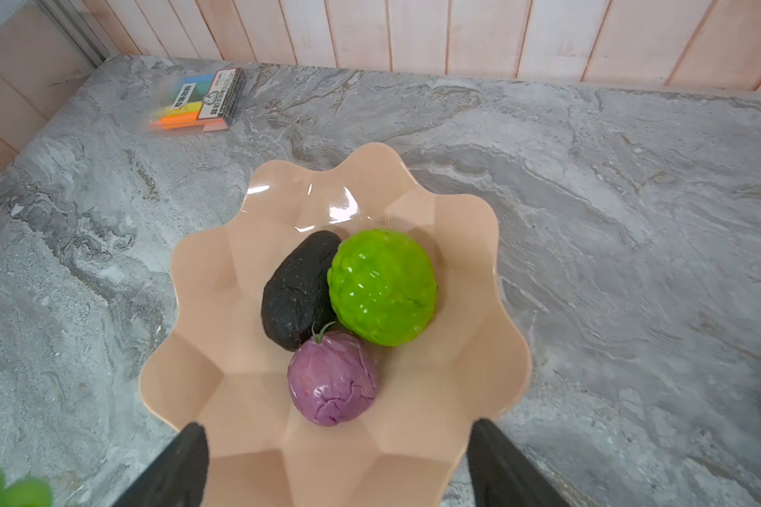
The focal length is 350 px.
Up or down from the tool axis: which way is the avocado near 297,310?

To aim directly at the avocado near 297,310, the end effector must shift, in its own frame, down.

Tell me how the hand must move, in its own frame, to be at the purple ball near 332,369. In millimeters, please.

The fingertips will meet the purple ball near 332,369 after a gripper-frame move of 5 millimeters to the left, 76 millimeters down and 100 millimeters forward.

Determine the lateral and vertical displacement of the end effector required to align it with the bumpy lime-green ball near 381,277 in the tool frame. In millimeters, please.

Go 25 millimeters to the right and 29 millimeters down.

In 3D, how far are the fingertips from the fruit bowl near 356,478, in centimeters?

Roughly 13.6 centimeters.

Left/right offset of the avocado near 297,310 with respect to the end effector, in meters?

0.031 meters to the left, approximately.

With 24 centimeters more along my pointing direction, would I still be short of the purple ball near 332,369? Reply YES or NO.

NO

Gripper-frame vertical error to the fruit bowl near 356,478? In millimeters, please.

In the gripper's frame, the vertical correction needed to align with the fruit bowl near 356,478 is 120 millimeters down.

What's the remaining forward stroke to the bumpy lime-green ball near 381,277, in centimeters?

Something like 12.4 centimeters.

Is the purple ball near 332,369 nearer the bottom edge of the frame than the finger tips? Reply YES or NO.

NO.

